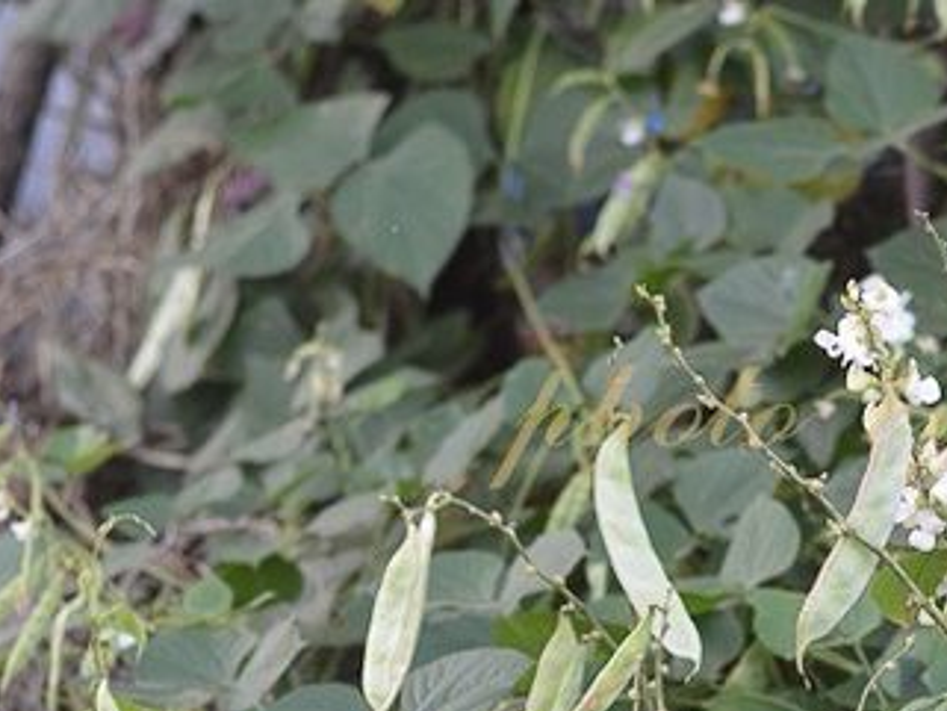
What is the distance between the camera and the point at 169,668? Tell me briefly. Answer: Somewhere near 1.96 m.
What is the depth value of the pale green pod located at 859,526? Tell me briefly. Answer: That's 1.51 m.
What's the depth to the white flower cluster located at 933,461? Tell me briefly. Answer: I'd estimate 1.53 m.
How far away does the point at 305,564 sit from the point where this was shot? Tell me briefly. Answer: 2.18 m from the camera.
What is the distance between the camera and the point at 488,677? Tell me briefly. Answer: 1.79 m from the camera.
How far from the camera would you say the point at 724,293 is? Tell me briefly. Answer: 2.16 m or so.
